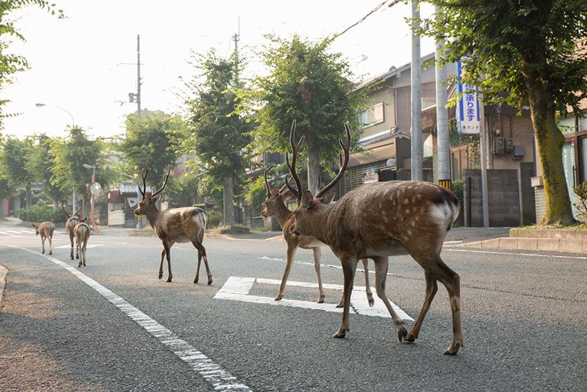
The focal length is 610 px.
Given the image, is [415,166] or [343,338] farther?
[415,166]

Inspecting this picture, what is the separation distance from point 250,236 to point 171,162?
13086mm

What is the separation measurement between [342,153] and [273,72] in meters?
4.63

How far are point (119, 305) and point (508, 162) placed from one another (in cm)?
1920

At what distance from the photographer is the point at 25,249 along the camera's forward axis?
20.8 meters

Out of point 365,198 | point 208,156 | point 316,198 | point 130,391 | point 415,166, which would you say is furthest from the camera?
point 208,156

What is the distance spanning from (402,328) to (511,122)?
2014cm

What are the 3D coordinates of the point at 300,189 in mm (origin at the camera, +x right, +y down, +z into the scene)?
(61, -58, 5703)

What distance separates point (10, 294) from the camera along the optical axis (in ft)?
26.5

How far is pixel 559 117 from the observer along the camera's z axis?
1584cm

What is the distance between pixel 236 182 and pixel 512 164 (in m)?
15.7

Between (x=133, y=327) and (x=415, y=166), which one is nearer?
(x=133, y=327)

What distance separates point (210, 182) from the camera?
3225 centimetres

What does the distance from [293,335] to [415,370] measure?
4.45ft

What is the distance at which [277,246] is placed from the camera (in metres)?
17.3

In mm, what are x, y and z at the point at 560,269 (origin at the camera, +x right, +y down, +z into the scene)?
(3887, 1076, 8867)

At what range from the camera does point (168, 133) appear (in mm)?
37594

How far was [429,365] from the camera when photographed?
3746 millimetres

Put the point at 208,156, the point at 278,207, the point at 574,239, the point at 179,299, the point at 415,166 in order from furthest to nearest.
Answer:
the point at 208,156 → the point at 415,166 → the point at 574,239 → the point at 278,207 → the point at 179,299

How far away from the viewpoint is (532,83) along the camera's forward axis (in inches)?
554

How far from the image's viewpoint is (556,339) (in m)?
4.41

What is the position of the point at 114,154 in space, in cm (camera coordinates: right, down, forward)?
(-1287, -299, 4391)
